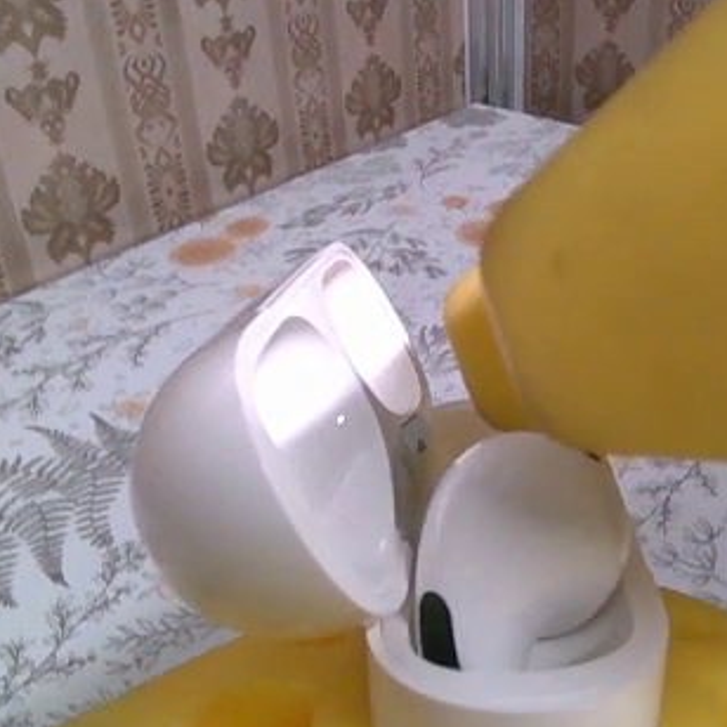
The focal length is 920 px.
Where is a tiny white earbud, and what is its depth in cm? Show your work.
Pixel: (522, 546)
Opposite edges: (422, 532), (619, 582)
Size in the image = √((619 − 422)² + (582 − 532)²) = 203 px
Physical size ≈ 1.5 cm
Distance = focal length × physical size / size in the image = 920 × 1.5 / 203 = 6.8 cm
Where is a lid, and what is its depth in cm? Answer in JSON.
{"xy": [282, 437], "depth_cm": 5.7}
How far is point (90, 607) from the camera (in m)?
0.33
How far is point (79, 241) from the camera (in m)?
0.60
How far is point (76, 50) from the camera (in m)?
0.56
